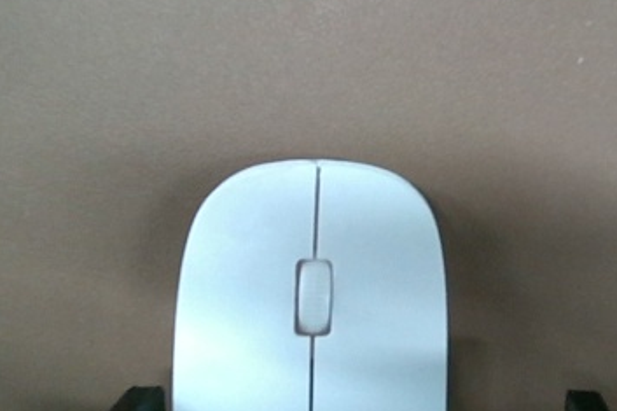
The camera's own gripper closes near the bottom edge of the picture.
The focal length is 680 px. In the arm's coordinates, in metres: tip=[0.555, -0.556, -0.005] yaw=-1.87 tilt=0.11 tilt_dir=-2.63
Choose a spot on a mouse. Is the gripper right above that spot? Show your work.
Mouse: at (311, 361)
Spot straight below the gripper: (366, 405)
Gap right in the image ~ -0.012 m
Gap up in the image ~ 0.021 m
Image right, in the arm's axes = (cos(yaw), sin(yaw)) = (cos(-1.87), sin(-1.87)) = (-0.295, -0.956)
Image up, in the arm's axes = (-sin(yaw), cos(yaw)) = (0.956, -0.295)
Move = gap right * image right + gap up * image up = -0.012 * (-0.295, -0.956) + 0.021 * (0.956, -0.295) = (0.024, 0.005) m
Target = tip + move = (0.555, -0.556) + (0.024, 0.005) = (0.579, -0.551) m
Length of the move = sqrt(0.024**2 + 0.005**2) = 0.025 m
Lined up (within 0.02 m)? 0.025 >= 0.02, so no
